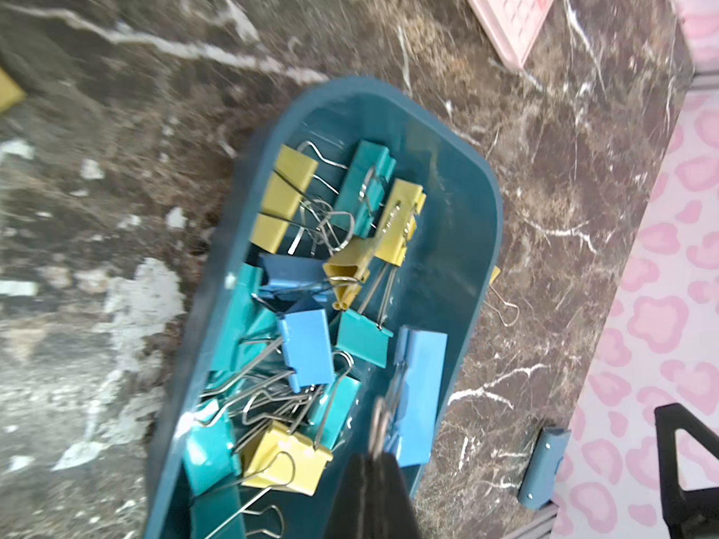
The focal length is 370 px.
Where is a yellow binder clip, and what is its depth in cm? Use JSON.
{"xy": [407, 196], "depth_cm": 24.4}
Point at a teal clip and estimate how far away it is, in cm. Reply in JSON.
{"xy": [367, 179], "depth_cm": 22.0}
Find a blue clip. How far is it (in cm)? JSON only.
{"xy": [304, 323], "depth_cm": 21.1}
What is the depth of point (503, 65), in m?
0.30
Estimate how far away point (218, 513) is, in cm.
19.7
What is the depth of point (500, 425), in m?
0.45
